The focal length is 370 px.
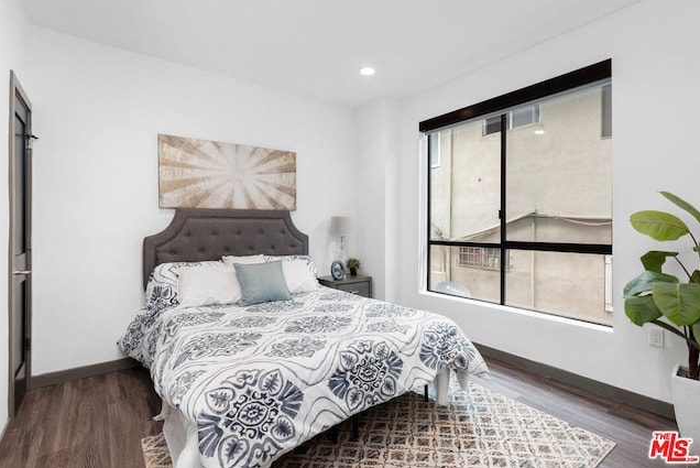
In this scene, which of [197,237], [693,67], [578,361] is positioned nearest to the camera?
[693,67]

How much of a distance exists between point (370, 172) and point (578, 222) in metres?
2.23

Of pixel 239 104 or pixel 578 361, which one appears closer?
pixel 578 361

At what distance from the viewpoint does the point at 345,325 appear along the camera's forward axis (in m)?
2.29

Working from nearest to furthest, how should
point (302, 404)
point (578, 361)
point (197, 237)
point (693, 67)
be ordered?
point (302, 404)
point (693, 67)
point (578, 361)
point (197, 237)

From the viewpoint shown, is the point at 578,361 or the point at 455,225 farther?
the point at 455,225

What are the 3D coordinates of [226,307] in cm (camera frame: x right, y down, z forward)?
(-93, 55, 279)

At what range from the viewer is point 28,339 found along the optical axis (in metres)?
2.71

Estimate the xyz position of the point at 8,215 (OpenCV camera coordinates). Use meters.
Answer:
(-2.00, -0.11, 2.17)

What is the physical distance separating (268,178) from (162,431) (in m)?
2.42

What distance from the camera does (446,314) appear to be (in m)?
3.82

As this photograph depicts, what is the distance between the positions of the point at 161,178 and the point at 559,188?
3416mm

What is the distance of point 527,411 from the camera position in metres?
2.40

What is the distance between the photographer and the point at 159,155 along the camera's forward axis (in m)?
3.26

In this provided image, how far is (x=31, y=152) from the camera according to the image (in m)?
2.70

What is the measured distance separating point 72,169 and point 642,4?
4.23 metres

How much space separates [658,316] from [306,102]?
363cm

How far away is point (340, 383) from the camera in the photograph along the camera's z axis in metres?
1.84

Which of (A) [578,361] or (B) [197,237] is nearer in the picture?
(A) [578,361]

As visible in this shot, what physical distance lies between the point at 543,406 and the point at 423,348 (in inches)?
39.1

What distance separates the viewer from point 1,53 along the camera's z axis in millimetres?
2039

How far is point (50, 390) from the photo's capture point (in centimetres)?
274

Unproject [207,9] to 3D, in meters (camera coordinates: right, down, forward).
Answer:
(-0.98, -1.54, 2.54)
